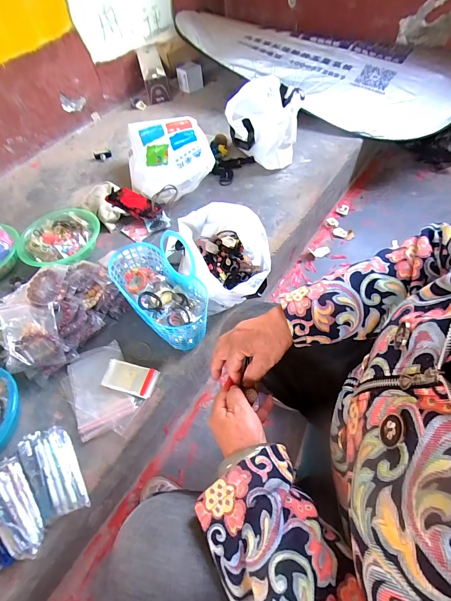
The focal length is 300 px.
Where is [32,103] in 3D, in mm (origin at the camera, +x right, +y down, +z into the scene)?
(-834, -850, 1294)

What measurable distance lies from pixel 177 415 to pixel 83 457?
240 millimetres

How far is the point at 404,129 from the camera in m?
1.19

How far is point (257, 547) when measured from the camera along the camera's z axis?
0.840 feet

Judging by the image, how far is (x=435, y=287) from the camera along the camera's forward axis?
258 millimetres

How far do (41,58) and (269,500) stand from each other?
5.698ft

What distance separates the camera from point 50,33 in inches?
48.29

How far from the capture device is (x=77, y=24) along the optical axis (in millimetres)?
1430

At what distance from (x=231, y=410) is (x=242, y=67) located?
1.59m

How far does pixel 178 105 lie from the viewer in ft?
5.06

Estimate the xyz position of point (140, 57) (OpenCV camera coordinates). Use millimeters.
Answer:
(-459, -1308, 1618)

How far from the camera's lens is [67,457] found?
0.59m

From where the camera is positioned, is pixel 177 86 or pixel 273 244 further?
pixel 177 86

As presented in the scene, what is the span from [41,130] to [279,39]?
124.0 cm

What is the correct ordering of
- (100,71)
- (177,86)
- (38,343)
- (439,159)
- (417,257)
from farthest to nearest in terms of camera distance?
(177,86)
(100,71)
(439,159)
(38,343)
(417,257)

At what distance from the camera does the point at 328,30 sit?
1467mm

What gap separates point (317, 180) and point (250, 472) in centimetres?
103.7

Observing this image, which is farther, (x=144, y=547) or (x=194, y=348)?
(x=194, y=348)

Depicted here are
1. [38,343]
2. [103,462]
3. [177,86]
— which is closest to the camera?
[103,462]

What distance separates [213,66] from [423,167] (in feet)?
3.68

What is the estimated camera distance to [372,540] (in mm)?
190

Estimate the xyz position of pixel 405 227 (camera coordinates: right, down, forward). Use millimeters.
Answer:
(694, -281, 1155)

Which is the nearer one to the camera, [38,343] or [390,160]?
[38,343]
